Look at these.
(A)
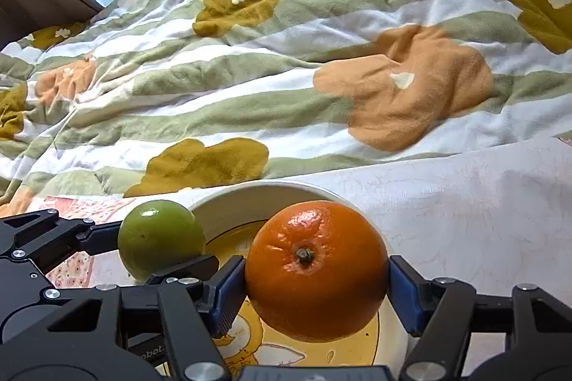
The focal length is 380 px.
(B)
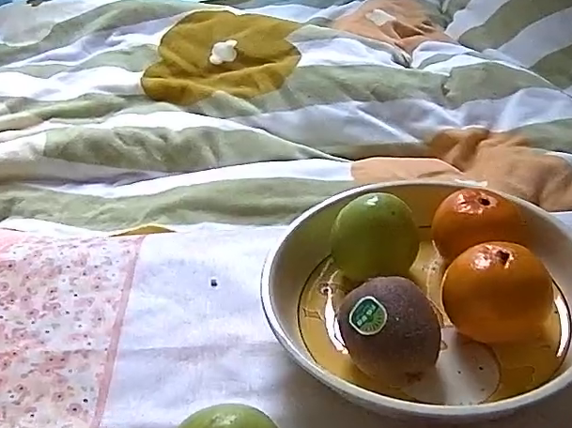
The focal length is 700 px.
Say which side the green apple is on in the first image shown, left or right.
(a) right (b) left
(b) left

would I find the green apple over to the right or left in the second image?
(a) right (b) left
(a) right

